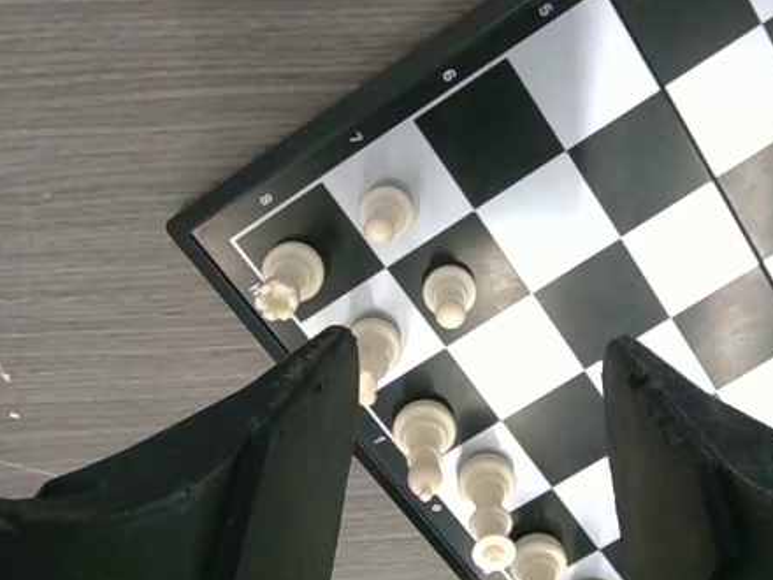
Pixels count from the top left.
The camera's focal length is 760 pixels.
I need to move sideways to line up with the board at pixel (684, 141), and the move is 59 millimetres to the right.
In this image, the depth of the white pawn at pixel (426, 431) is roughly 234 millimetres.
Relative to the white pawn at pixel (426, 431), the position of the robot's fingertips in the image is higher.
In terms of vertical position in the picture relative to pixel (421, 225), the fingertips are further down.
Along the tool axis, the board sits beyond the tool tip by 83 millimetres.
